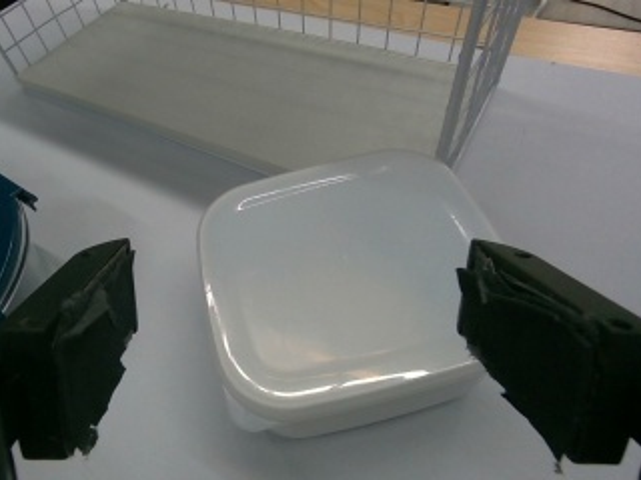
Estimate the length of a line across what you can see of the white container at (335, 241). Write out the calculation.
Physical size: about 12.0 cm
Edges: (327, 164), (383, 418)
Apparent size = sqrt((383 - 327)^2 + (418 - 164)^2) = 260 px
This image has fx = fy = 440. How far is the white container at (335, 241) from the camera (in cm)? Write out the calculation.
Depth = focal length * physical size / apparent size = 440 * 12.0 / 260 = 20.3 cm
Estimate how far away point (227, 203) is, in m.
0.210
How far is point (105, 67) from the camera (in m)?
0.398
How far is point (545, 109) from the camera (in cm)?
31.3
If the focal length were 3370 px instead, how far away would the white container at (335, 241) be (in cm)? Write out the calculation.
Depth = focal length * physical size / apparent size = 3370 * 12.0 / 260 = 155.5 cm
